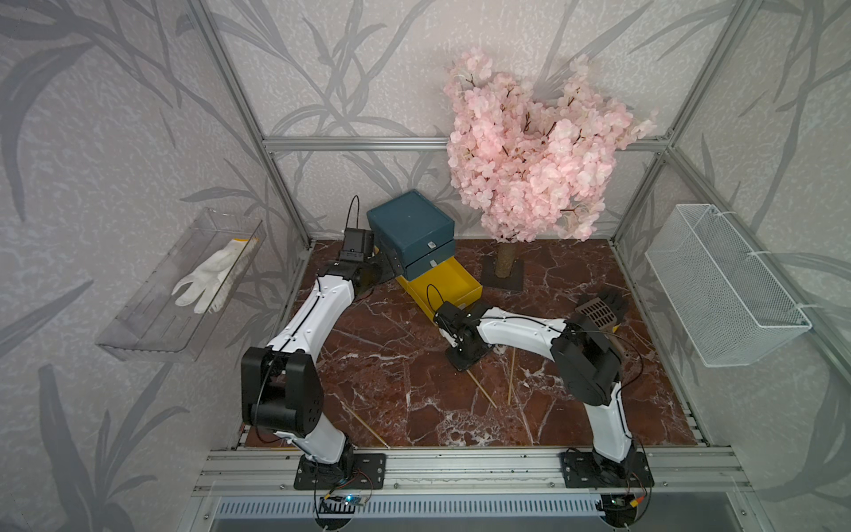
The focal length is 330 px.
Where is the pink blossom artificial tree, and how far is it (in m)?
(533, 172), 0.636 m
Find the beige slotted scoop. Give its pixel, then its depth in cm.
(598, 315), 98.0 cm
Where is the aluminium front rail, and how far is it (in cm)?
(221, 472), 76.3 cm
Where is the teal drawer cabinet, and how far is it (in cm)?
(423, 232), 93.5 cm
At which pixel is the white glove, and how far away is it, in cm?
(211, 284), 68.6 cm
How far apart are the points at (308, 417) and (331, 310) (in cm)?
16.5
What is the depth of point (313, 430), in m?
0.479
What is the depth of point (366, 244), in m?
0.698
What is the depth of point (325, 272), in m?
0.609
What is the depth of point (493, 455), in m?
0.784
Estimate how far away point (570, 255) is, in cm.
118.7
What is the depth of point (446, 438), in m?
0.799
